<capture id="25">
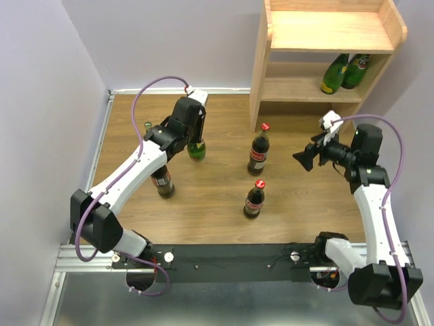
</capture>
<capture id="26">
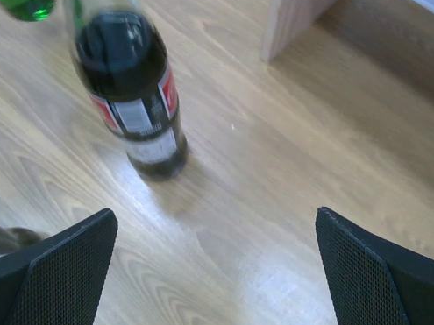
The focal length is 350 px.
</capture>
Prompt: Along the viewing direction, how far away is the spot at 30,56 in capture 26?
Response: 445 mm

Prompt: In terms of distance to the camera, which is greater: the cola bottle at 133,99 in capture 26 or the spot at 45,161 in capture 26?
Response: the spot at 45,161 in capture 26

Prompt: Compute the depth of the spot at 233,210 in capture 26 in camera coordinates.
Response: 375 mm

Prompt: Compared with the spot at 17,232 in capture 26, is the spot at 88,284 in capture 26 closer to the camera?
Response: yes

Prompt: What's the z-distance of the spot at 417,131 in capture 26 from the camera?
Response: 408 mm

